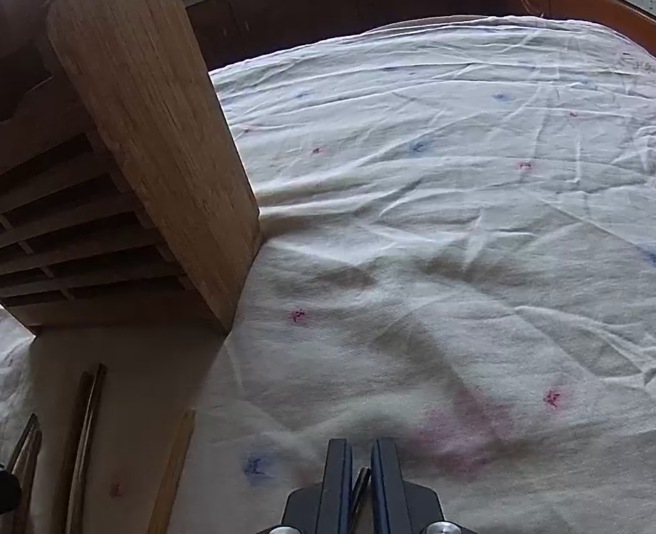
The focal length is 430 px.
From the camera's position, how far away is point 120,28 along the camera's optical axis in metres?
0.106

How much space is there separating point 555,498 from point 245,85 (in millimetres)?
370

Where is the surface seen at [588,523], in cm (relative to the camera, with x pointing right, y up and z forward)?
(7.1, -6.7, 8.6)

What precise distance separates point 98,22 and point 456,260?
0.489 ft

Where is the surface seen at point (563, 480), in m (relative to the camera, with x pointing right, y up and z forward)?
(0.066, -0.057, 0.097)

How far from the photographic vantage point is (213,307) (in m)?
0.160

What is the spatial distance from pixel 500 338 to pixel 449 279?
0.104 ft

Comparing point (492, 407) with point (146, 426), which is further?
point (146, 426)

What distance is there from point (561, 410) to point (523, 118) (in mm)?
181

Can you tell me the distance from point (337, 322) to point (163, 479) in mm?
84

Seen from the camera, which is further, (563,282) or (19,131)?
(563,282)

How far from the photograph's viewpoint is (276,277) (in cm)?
18.2

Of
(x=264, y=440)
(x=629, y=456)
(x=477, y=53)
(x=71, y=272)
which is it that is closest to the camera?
(x=629, y=456)

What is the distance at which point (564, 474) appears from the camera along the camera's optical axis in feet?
0.323

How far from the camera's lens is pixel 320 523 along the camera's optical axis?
0.252 feet

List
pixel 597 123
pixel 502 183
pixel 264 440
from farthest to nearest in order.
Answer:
1. pixel 597 123
2. pixel 502 183
3. pixel 264 440

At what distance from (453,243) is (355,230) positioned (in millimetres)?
43

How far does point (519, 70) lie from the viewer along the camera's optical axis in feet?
0.905

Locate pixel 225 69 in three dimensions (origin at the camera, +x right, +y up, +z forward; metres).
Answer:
(-0.104, 0.203, 0.401)

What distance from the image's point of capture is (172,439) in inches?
5.49

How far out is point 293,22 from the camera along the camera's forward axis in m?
1.105

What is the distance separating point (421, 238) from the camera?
0.176 m

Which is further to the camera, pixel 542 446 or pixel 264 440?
pixel 264 440
